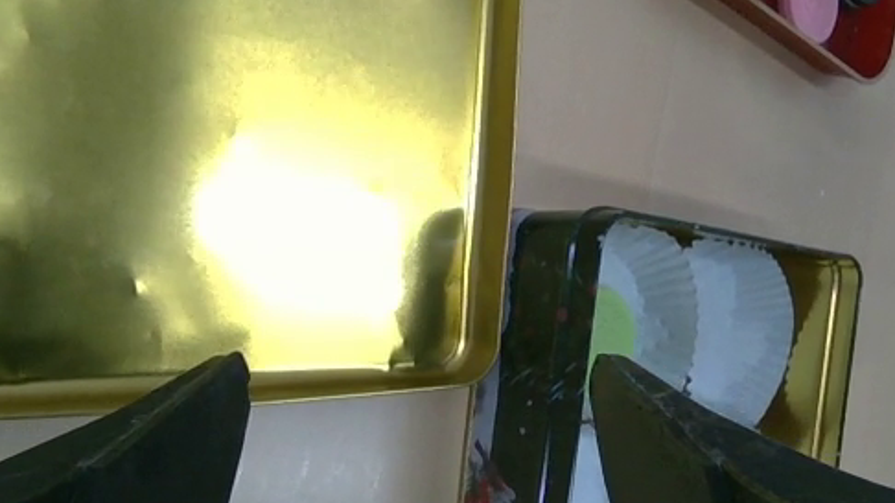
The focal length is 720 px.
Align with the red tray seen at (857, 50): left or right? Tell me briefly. Relative to my fingers, the red tray seen at (857, 50) is on my right.
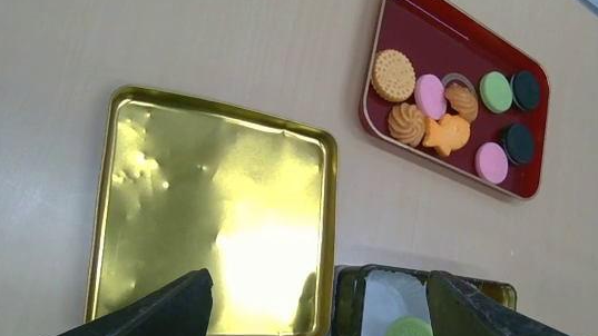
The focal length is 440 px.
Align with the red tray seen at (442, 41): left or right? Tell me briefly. Relative to my fingers, the red tray seen at (442, 41) is on my right.
